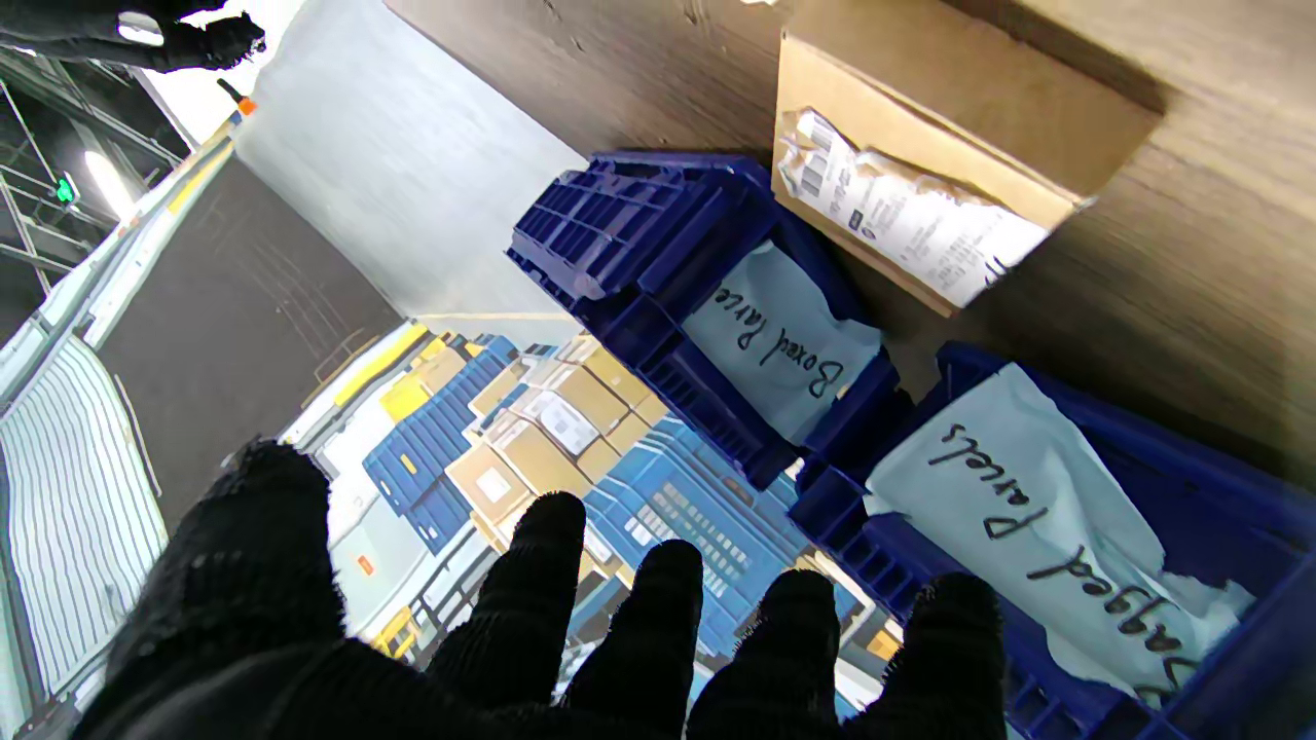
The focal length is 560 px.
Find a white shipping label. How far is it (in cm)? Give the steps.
Location: (957, 239)
Edge pixels: (788, 155), (1007, 271)
Apparent size = sqrt((1007 - 788)^2 + (271 - 155)^2) = 248 px
True size: about 9.4 cm
Depth = focal length * true size / apparent size = 560 * 9.4 / 248 = 21.2 cm
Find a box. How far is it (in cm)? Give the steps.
Location: (952, 140)
Edge pixels: (780, 64), (1062, 221)
Apparent size = sqrt((1062 - 780)^2 + (221 - 64)^2) = 323 px
True size: about 10.3 cm
Depth = focal length * true size / apparent size = 560 * 10.3 / 323 = 17.9 cm
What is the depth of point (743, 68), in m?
0.275
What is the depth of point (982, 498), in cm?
26.6
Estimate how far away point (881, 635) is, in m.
0.488
